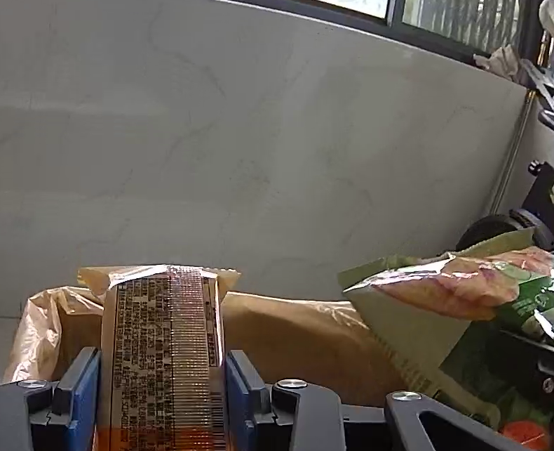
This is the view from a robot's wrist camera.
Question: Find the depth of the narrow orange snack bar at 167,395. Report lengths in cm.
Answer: about 12.5 centimetres

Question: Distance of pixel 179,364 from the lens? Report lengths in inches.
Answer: about 5.2 inches

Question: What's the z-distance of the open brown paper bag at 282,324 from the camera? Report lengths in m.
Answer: about 0.334 metres

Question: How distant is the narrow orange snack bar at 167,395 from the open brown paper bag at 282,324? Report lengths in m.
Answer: about 0.212 metres

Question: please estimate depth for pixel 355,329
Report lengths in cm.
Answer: about 35.1 centimetres

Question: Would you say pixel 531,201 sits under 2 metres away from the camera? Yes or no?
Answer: yes

